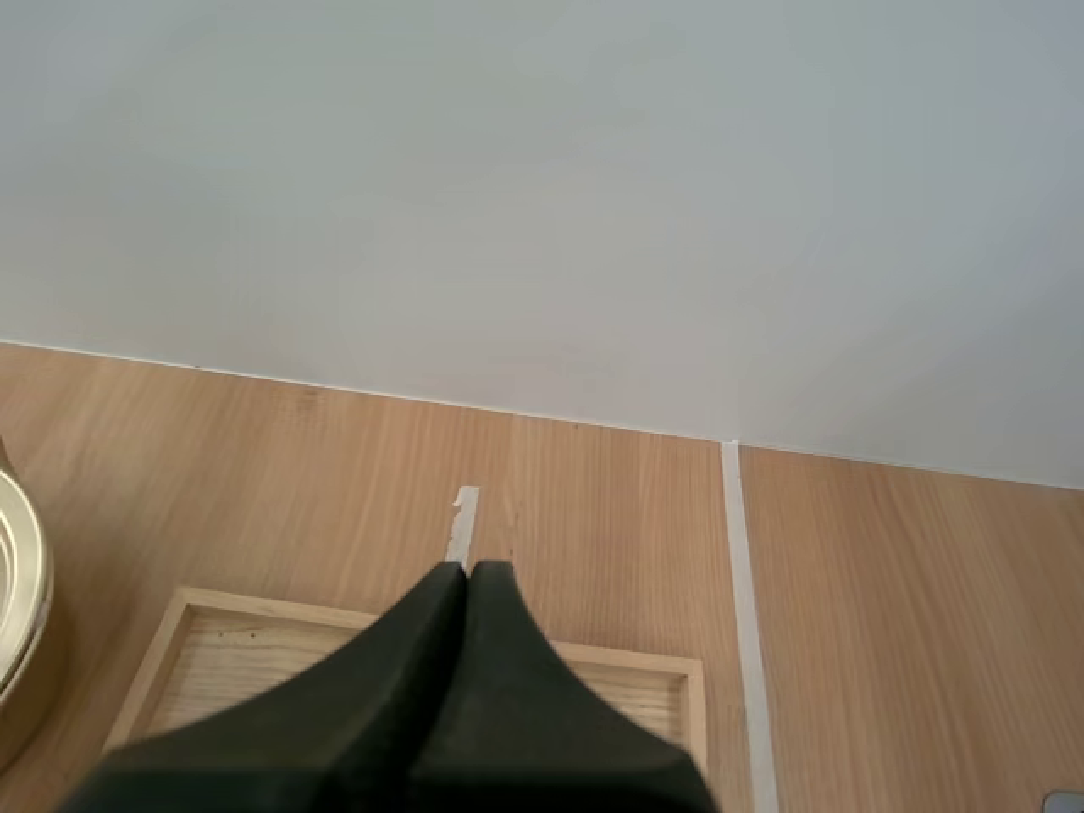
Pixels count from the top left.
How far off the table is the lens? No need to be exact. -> The camera is at 347 mm.
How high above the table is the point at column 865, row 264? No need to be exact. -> Its height is 155 mm.
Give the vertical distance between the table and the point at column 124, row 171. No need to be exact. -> It's 148 mm up.
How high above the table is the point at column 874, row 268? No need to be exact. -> It's 153 mm up.
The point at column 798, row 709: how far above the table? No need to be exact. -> Its height is 0 mm.
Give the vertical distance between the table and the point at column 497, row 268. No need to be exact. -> Its height is 119 mm.
